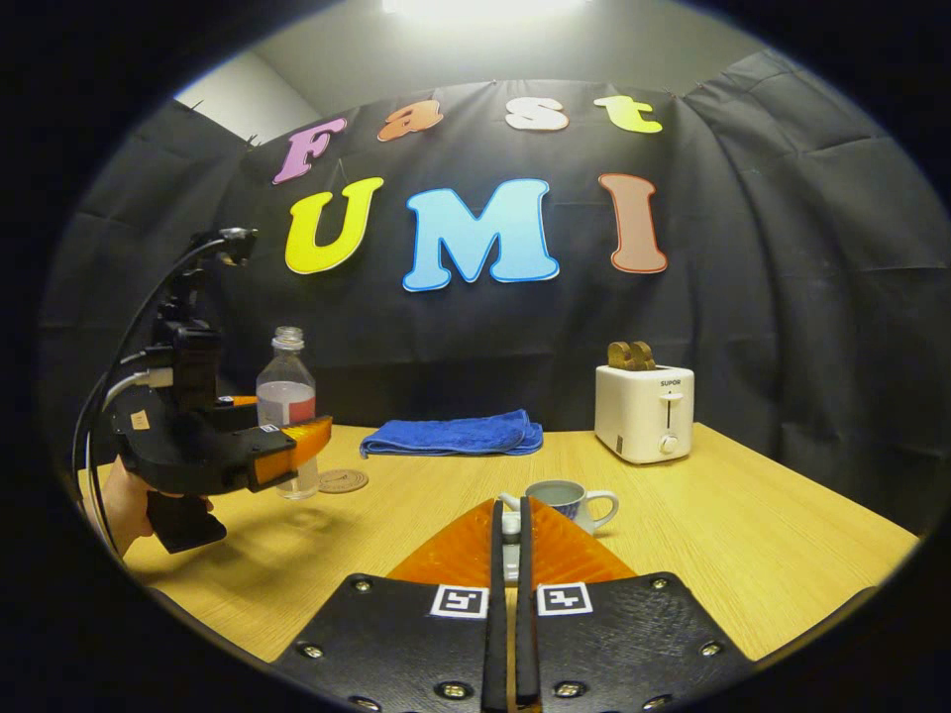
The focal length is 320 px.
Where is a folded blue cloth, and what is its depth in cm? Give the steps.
Location: (455, 435)
Opposite edges: (371, 434), (543, 433)
Span in the image = √((543 - 371)² + (434 - 433)²) = 172 px
Real span ≈ 34.8 cm
Distance from the camera = focal length × real span / span in the image = 320 × 34.8 / 172 = 64.7 cm
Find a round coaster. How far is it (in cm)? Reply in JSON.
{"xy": [342, 481], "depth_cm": 40.3}
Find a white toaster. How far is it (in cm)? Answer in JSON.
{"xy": [644, 412], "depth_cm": 45.0}
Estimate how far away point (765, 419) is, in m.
0.549
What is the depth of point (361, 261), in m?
0.675
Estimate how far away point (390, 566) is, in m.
0.225
